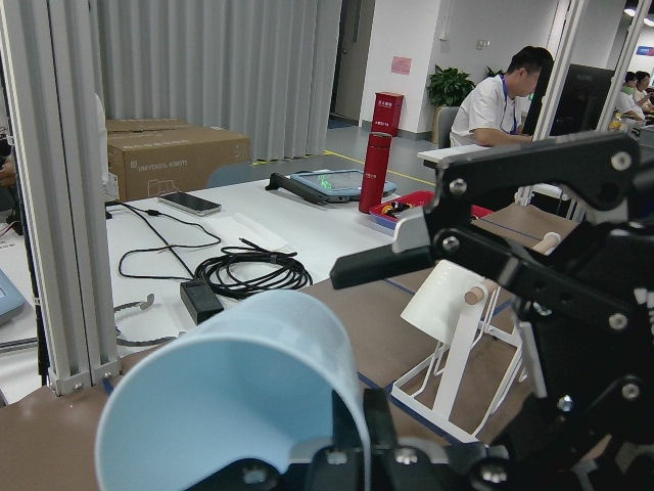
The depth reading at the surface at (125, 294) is 83.5 cm.
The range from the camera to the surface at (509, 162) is 15.9 cm.
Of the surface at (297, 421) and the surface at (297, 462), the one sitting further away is the surface at (297, 421).
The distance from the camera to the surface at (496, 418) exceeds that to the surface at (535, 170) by 39.2 cm.
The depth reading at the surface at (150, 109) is 350.5 cm.
